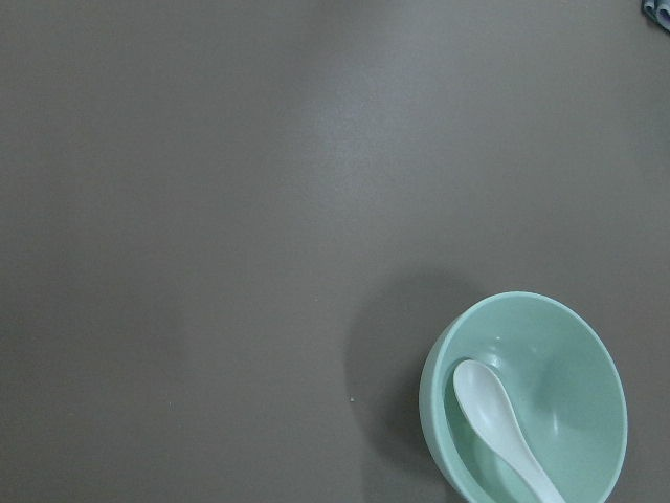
Query: Pixel (191, 362) to pixel (159, 325), how far (meters)? Number only.
Result: 0.028
Query: Pixel (67, 257) to pixel (328, 203), how far (meters)? Number only.
Result: 0.161
Query: Pixel (579, 83) to pixel (479, 176), how far (meters)? Number only.
Result: 0.158
Query: Could you estimate how far pixel (328, 203) is from the camera (meters)? Number only.
Result: 0.332
Query: How far is pixel (280, 250) from where the picture was taken (meters)? Number only.
Result: 0.313
Query: Tell me which of pixel (579, 83) and pixel (159, 325) is more distant from the lens.
Result: pixel (579, 83)
